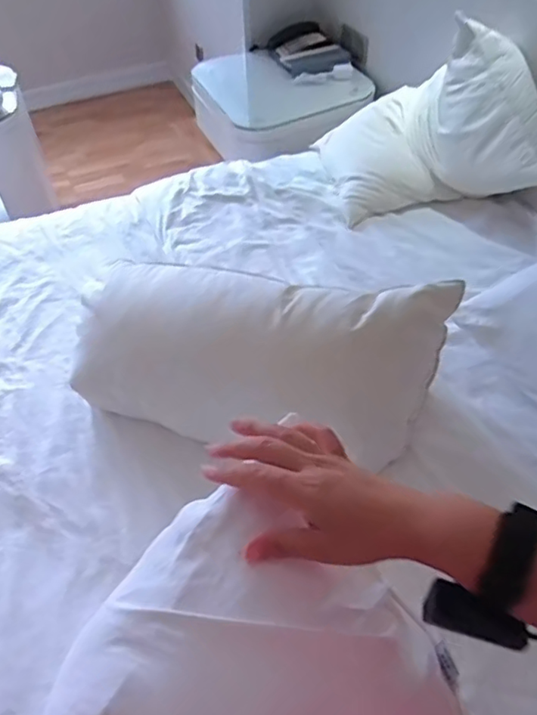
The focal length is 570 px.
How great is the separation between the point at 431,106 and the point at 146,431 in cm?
121.3

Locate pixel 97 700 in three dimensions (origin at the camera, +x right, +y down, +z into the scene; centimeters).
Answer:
(-11.4, 22.8, 36.2)

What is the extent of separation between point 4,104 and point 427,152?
1503 millimetres

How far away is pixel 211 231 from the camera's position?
1.55 metres

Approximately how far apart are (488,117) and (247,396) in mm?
1026

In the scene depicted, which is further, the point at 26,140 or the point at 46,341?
the point at 26,140

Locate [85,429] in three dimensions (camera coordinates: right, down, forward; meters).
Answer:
(-0.366, 0.146, 1.129)

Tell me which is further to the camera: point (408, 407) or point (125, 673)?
point (408, 407)

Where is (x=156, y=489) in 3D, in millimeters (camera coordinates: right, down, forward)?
(-198, 233, 989)

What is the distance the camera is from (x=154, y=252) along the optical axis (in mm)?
1514

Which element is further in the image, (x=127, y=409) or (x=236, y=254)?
(x=236, y=254)

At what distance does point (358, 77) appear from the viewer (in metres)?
2.17

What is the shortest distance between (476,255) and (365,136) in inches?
21.24

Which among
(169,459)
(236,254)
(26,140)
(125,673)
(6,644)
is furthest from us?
(26,140)

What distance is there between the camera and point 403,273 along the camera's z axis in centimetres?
150.0

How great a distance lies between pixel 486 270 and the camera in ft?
4.87

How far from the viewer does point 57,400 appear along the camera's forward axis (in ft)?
3.88

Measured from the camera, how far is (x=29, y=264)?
1496 millimetres

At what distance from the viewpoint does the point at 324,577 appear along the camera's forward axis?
1.527 ft

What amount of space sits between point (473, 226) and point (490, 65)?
1.283 feet

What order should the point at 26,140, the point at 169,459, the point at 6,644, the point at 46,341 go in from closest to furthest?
the point at 6,644 → the point at 169,459 → the point at 46,341 → the point at 26,140

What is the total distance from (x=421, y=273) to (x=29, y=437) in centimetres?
103.2

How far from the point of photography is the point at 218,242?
60.26 inches
